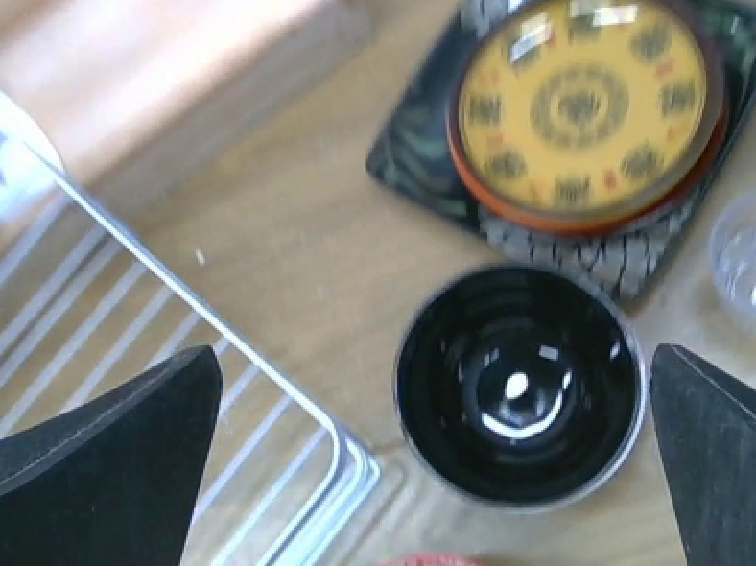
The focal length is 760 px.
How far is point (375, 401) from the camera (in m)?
0.444
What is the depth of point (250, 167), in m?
0.520
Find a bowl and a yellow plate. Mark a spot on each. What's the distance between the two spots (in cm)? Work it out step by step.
Bowl: at (519, 363), depth: about 39.5 cm
Yellow plate: at (586, 108), depth: about 42.7 cm
Gap in the image plane: about 14.6 cm
Depth gap = 42.7 - 39.5 = 3.2 cm
Distance = sqrt(gap in the image plane^2 + depth gap^2) = sqrt(14.6^2 + 3.2^2) = 14.9 cm
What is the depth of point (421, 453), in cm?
34.0
